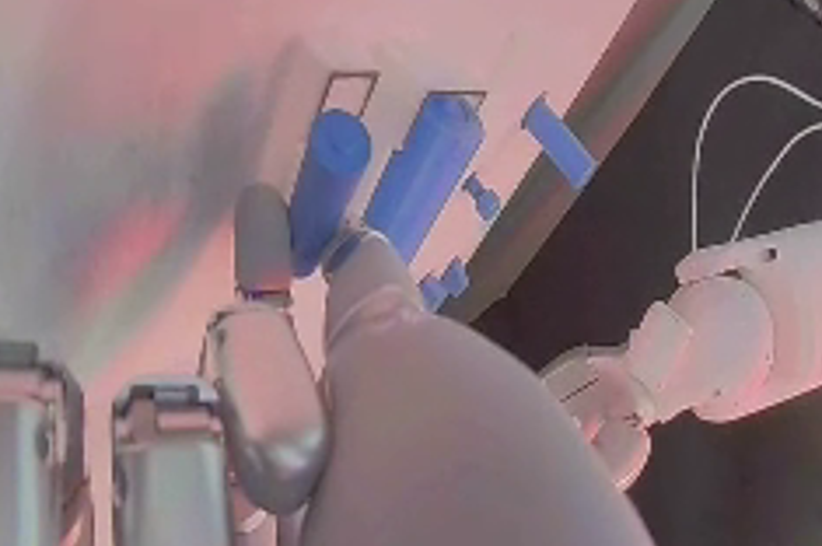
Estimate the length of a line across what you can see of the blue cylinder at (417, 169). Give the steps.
Physical size ≈ 2.1 cm
Edges: (392, 154), (452, 190)
Size in pixels = √((452 - 392)² + (190 - 154)²) = 70 px
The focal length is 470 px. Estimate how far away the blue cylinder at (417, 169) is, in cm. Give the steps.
Distance from the camera = focal length · physical size / size in pixels = 470 · 2.1 / 70 = 14.1 cm
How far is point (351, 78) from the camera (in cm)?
11.1
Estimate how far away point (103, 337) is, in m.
0.127
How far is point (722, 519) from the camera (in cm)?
81.4
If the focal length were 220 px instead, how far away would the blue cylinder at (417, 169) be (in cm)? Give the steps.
Distance from the camera = focal length · physical size / size in pixels = 220 · 2.1 / 70 = 6.6 cm
